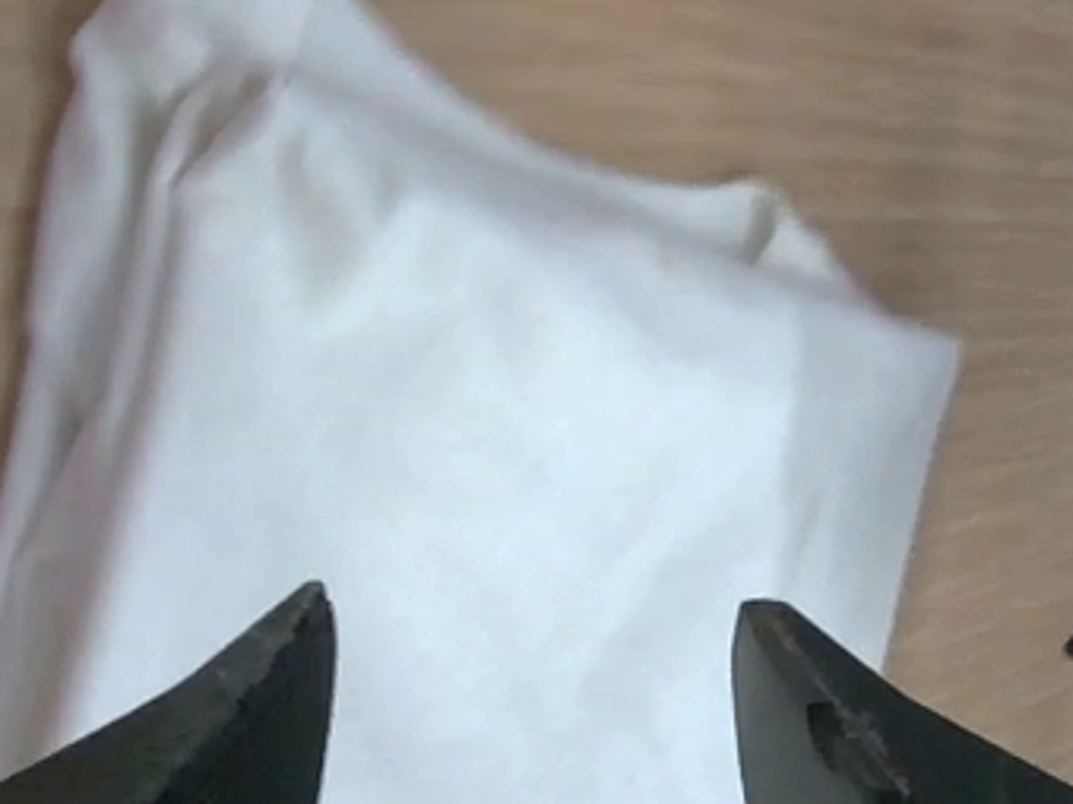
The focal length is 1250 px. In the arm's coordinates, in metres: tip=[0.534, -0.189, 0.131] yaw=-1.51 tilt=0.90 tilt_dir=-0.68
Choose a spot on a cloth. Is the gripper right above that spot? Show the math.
Cloth: pixel (463, 375)
Spot straight below the gripper: (210, 462)
Error right in the image ≈ 0.053 m
Error up in the image ≈ 0.010 m
Image right, in the arm's axes = (cos(yaw), sin(yaw)) = (cos(-1.51), sin(-1.51)) = (0.061, -0.998)
Image up, in the arm's axes = (-sin(yaw), cos(yaw)) = (0.998, 0.061)
Move = error right × image right + error up × image up = 0.053 × (0.061, -0.998) + 0.010 × (0.998, 0.061) = (0.013, -0.052) m
Target = tip + move = (0.534, -0.189) + (0.013, -0.052) = (0.547, -0.241) m
Length of the move = √(0.013² + (-0.052)²) = 0.054 m
Lined up (within 0.02 m)? 0.054 ≥ 0.02, so no
